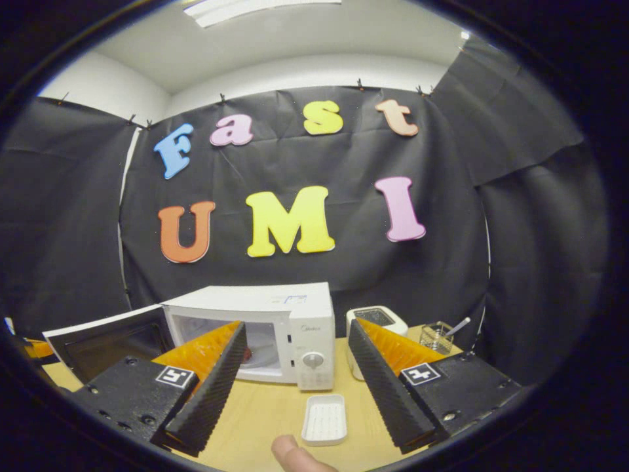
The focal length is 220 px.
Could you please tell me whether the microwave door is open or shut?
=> The microwave door is open.
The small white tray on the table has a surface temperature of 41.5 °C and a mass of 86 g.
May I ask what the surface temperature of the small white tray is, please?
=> The surface temperature of the small white tray is 41.5 °C.
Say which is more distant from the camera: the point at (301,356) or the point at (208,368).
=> Looks like the point at (301,356).
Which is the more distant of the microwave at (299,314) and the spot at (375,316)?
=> Probably the spot at (375,316).
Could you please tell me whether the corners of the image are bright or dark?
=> The corners of the image are dark, as the round lens view leaves them black.
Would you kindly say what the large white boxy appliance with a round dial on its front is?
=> A microwave oven
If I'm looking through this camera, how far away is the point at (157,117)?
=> About 99.6 centimeters from the camera.
